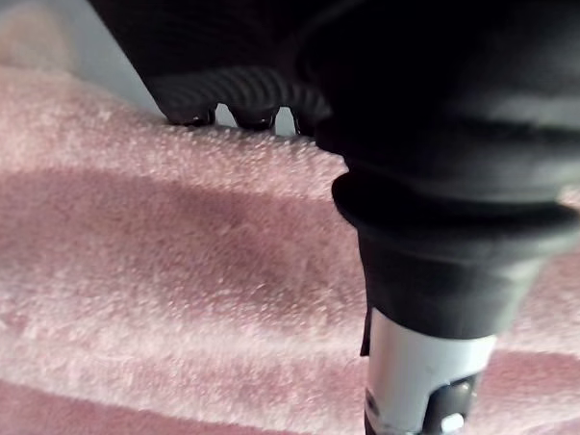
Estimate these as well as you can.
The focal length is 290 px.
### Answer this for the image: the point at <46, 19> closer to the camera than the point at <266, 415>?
Nope.

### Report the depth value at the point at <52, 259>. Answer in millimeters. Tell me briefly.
Looks like 111 mm.

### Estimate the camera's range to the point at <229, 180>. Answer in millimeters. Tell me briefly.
107 mm, roughly.

